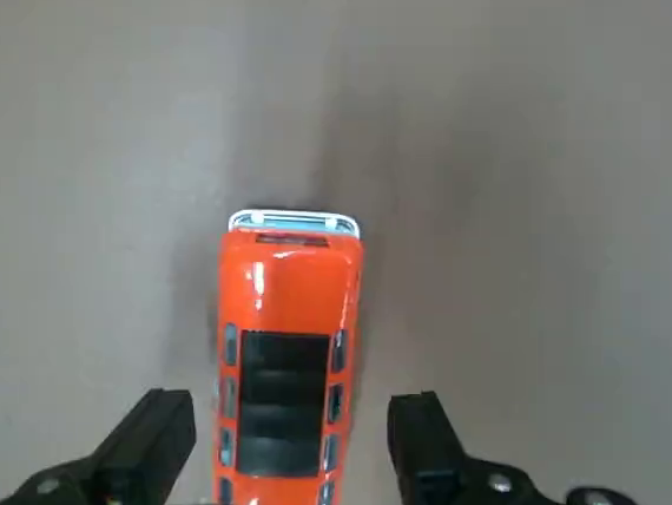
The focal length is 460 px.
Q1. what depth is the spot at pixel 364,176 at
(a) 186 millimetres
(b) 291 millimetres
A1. (a)

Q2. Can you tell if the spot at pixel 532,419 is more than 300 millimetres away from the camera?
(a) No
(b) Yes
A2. (a)

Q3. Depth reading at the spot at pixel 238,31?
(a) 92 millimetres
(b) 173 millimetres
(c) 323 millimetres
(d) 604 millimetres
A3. (b)

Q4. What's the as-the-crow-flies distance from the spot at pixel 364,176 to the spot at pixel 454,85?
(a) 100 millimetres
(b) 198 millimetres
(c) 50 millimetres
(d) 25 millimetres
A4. (c)

